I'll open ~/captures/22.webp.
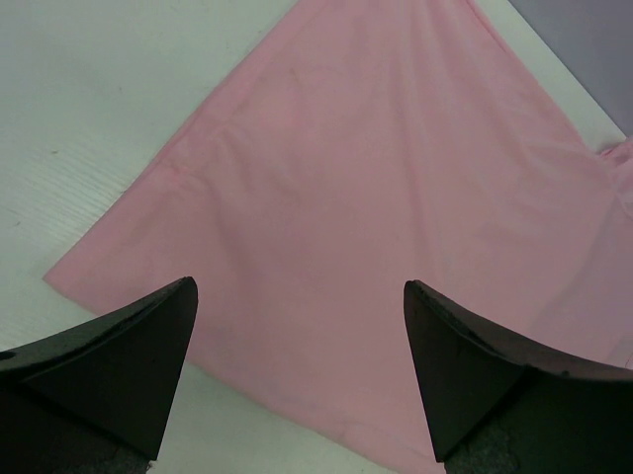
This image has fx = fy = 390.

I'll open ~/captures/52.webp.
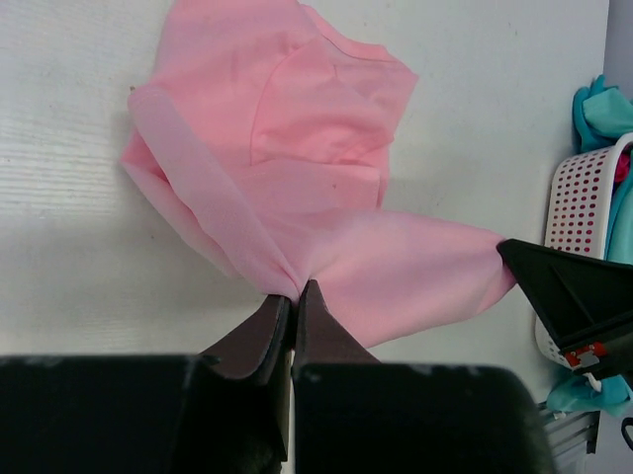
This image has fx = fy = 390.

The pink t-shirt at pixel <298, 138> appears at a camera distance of 0.331 m.
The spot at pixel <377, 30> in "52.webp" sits 0.379 m from the camera.
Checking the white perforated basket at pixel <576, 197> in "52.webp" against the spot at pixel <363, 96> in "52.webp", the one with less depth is the spot at pixel <363, 96> in "52.webp".
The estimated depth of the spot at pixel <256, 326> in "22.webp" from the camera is 0.285 m.
